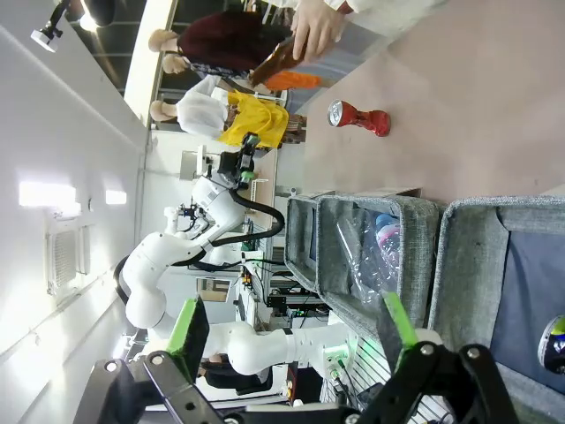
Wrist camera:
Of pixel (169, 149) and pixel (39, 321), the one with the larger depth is pixel (169, 149).
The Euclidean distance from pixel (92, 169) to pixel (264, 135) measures 2.22 metres.
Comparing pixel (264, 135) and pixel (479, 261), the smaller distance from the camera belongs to pixel (479, 261).
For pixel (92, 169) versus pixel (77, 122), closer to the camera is pixel (77, 122).
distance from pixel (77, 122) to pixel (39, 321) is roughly 1.95 metres
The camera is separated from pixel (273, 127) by 2.42 metres.
